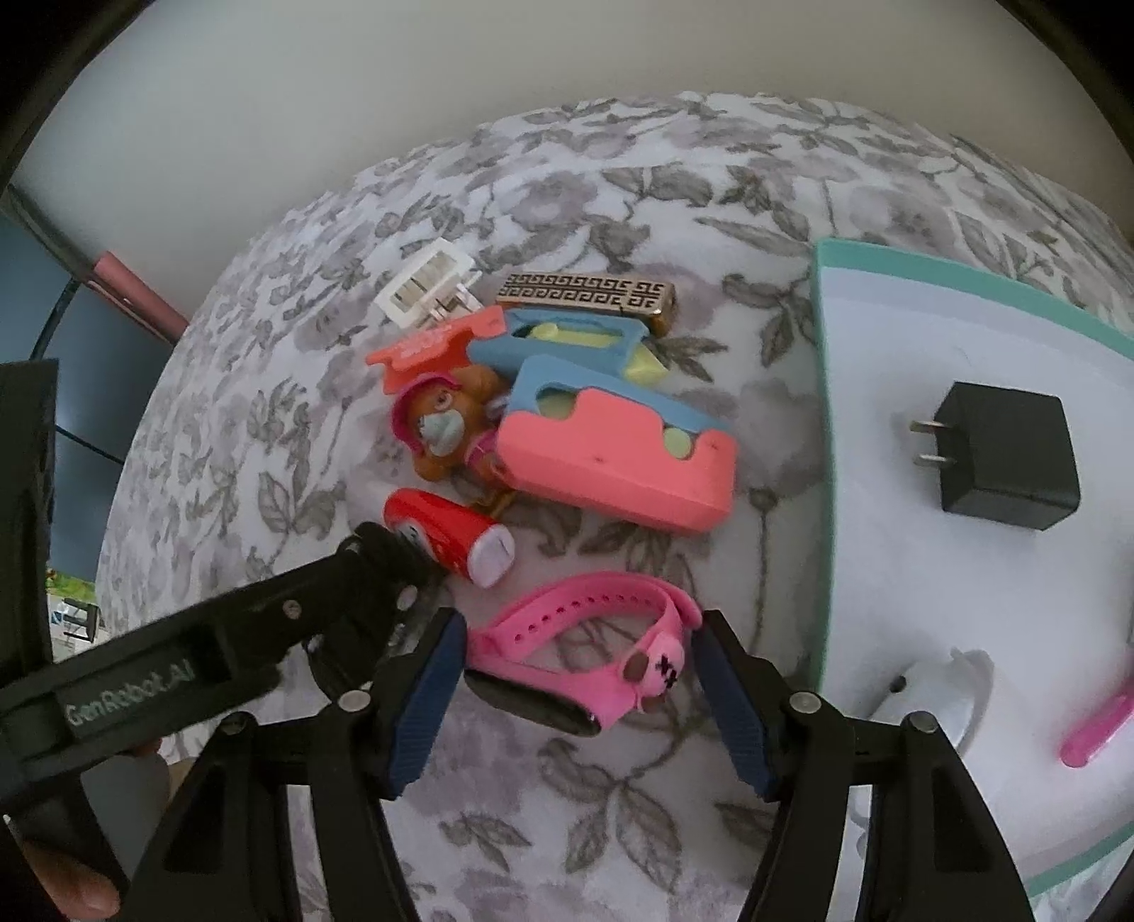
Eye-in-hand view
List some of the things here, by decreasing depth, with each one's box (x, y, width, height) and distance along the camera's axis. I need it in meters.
- orange plastic part: [365, 305, 142, 89]; 0.168 m
- gold patterned lighter: [497, 272, 180, 64]; 0.156 m
- brown bear figurine: [391, 365, 116, 125]; 0.146 m
- red toy can: [351, 482, 164, 106]; 0.134 m
- orange plastic part: [496, 389, 241, 143]; 0.117 m

